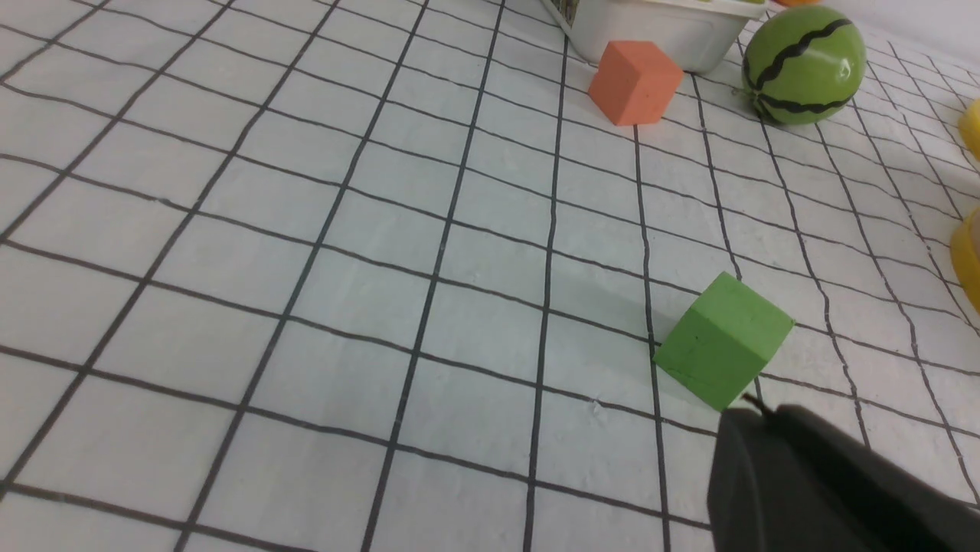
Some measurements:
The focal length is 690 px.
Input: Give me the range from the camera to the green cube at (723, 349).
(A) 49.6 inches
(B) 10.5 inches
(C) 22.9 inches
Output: B
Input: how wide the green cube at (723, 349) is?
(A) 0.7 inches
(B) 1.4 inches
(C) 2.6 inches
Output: B
